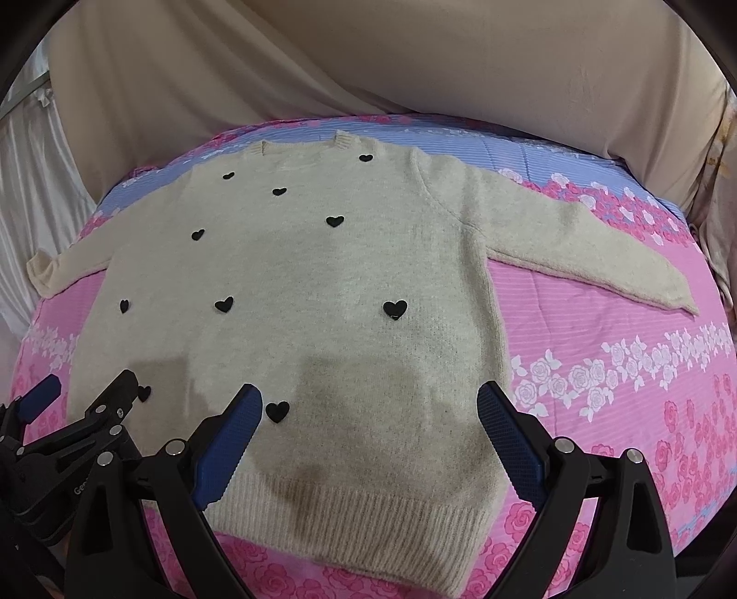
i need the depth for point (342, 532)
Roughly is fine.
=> 0.16 m
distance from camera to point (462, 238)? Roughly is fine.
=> 0.29 m
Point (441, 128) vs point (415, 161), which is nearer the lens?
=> point (415, 161)
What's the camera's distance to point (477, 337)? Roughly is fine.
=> 0.23 m
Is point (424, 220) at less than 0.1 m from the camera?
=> no
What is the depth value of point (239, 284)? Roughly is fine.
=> 0.27 m
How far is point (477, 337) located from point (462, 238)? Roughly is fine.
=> 0.12 m
